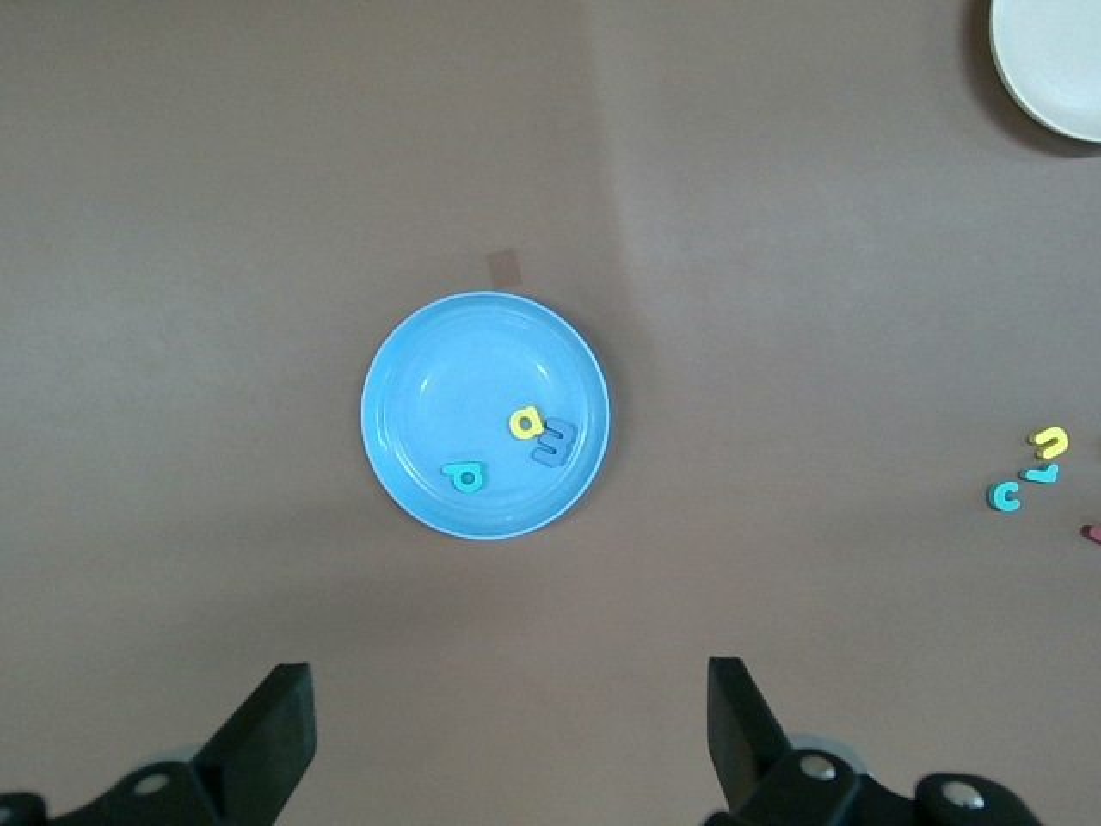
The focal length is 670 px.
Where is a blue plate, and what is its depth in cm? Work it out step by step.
Pixel: (479, 357)
Edges: (362, 415), (609, 415)
Size in the image = 609 - 362 = 247 px
Physical size ≈ 19.8 cm
Distance = focal length · physical size / size in the image = 670 · 19.8 / 247 = 53.7 cm
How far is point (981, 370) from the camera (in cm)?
54.7
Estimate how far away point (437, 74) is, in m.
0.533
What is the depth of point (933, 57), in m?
0.529
